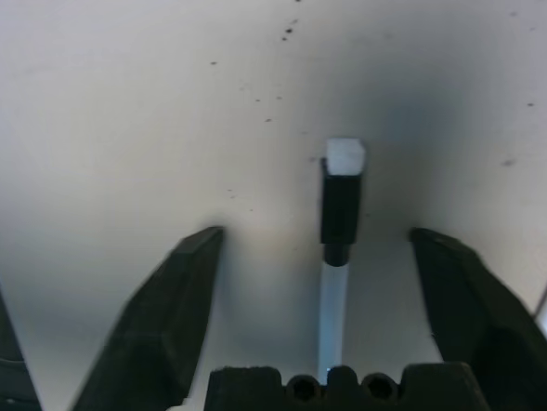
<question>Depth-wise, the spot at column 141, row 357 or the spot at column 370, row 171: which comes first? Answer in JSON.</question>
<answer>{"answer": "spot at column 141, row 357"}</answer>
<question>How far does the camera sit from the spot at column 252, row 258 (inches)? Answer in JSON.</question>
<answer>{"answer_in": 5}</answer>
<question>From the camera, how far is the spot at column 538, row 241 (inches)? Answer in JSON.</question>
<answer>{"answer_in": 5}</answer>
<question>Tell me the distance from the camera to the black-capped pen at column 341, row 206. Give it in inches. Answer in JSON.</question>
<answer>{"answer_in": 5}</answer>
<question>What is the depth value of the spot at column 462, row 232 (inches)? Answer in JSON.</question>
<answer>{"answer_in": 5}</answer>
<question>Tell me how far into the scene the spot at column 170, row 332 sits, measured from the camera. Give it in inches. Answer in JSON.</question>
<answer>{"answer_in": 3}</answer>
<question>The spot at column 519, row 320 — depth (inches)? Answer in JSON.</question>
<answer>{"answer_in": 3}</answer>
